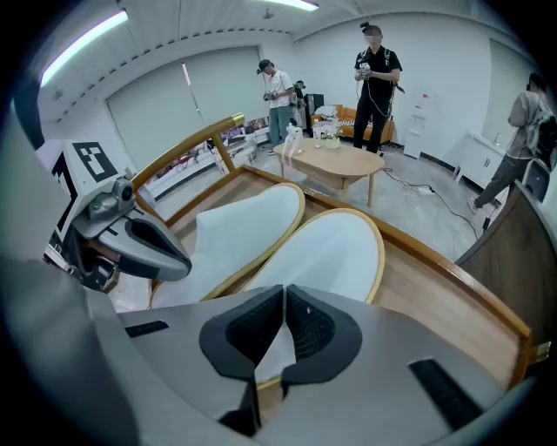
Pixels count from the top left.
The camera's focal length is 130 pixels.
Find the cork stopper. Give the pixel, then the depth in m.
I can't tell, because I don't see any cork stopper.

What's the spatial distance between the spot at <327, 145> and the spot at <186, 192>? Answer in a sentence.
That's roughly 2.62 m.

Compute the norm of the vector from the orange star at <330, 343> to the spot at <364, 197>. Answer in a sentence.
I can't spot any orange star.

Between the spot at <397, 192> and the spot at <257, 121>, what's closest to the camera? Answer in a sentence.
That would be the spot at <397, 192>.

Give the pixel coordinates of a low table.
<335, 158>

